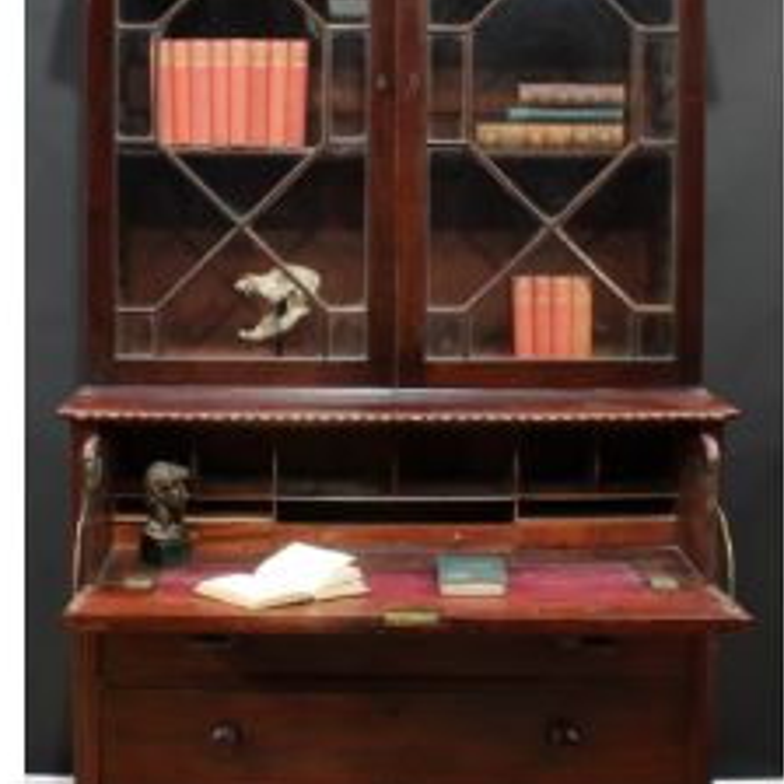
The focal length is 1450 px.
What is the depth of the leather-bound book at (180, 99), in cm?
271.9
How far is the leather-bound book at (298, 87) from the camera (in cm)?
272.5
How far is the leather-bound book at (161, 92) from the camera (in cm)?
271.5
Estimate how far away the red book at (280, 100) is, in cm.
272.7
